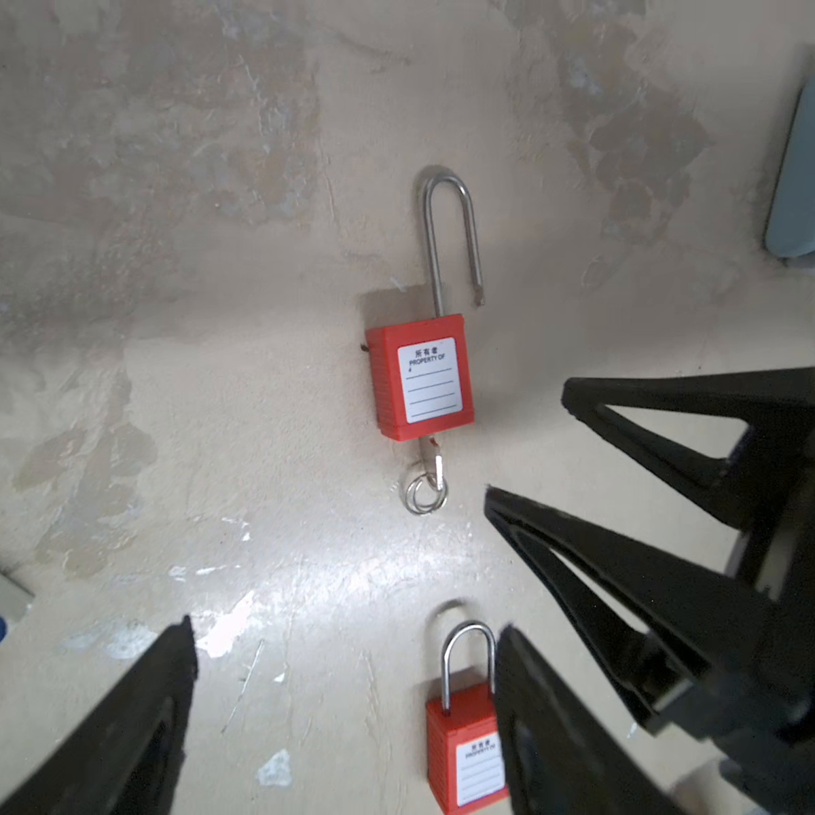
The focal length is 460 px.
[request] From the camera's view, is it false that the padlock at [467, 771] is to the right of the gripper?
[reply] no
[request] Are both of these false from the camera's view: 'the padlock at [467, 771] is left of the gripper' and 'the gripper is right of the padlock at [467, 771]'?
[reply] yes
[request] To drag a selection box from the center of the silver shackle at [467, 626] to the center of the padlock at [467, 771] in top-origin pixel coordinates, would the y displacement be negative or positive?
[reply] positive
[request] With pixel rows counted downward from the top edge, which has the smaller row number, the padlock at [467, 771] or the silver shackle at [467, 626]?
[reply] the silver shackle
